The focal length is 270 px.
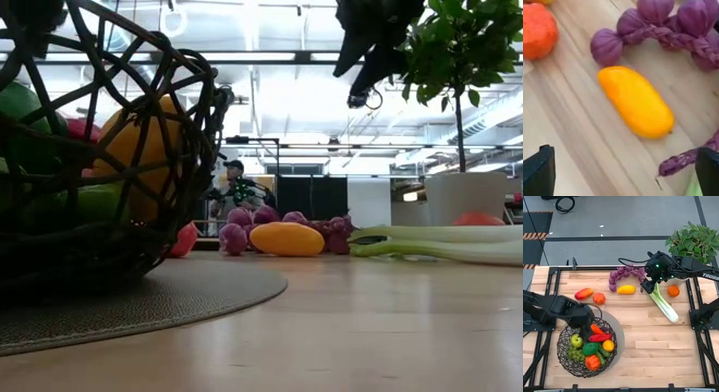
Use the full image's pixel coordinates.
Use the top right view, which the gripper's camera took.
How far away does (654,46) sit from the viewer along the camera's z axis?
408 millimetres

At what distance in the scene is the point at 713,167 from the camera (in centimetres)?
9.3

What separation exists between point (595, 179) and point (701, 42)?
0.219 meters

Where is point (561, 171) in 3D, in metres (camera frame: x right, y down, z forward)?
(-0.080, 0.099, 0.355)

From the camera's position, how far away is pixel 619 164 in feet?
1.164

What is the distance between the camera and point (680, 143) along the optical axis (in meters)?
0.361

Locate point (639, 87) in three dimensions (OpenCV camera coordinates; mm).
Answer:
(22, -12, 337)

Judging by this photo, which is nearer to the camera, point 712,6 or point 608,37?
point 712,6

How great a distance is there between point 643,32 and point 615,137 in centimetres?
14.5

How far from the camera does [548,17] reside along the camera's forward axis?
380 mm

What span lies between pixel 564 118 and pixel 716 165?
30.9cm

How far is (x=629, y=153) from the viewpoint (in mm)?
359

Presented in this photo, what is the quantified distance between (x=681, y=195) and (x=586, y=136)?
0.480 feet

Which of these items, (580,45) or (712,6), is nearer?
(712,6)

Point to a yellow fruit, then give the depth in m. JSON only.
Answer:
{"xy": [636, 102], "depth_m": 0.332}

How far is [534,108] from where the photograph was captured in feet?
1.267

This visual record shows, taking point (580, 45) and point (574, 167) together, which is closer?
point (574, 167)

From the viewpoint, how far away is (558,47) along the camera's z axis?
0.416 m
